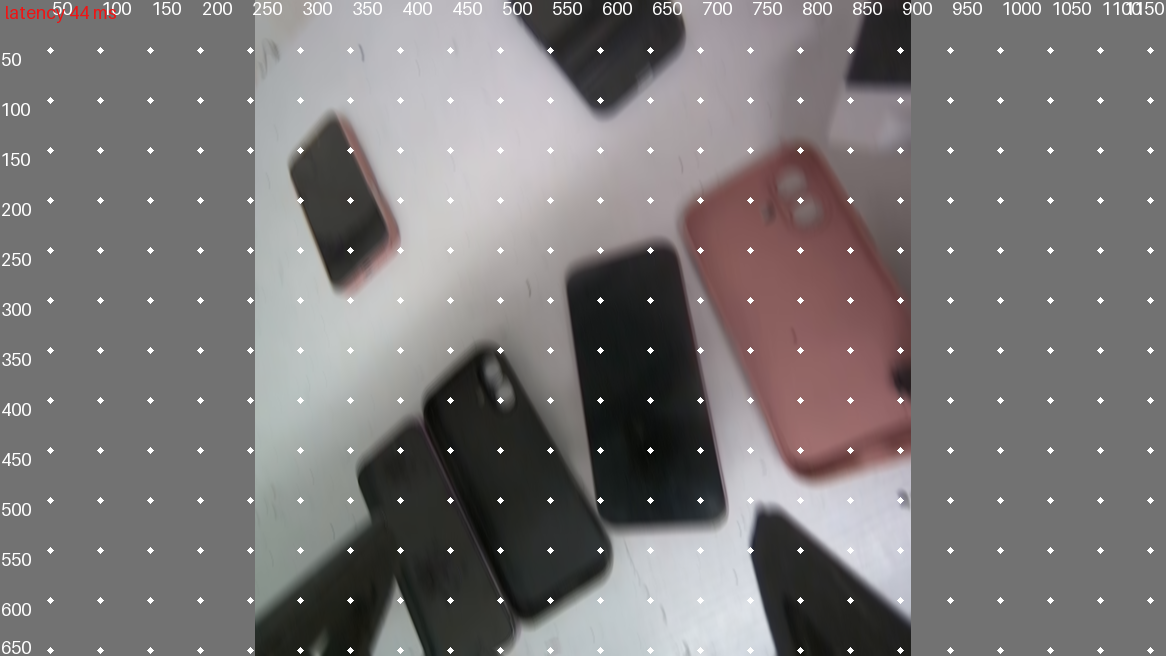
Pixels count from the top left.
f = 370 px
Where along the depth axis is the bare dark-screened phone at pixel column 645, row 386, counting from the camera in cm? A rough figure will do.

21

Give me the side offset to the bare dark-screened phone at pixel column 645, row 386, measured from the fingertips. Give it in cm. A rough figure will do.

4 right

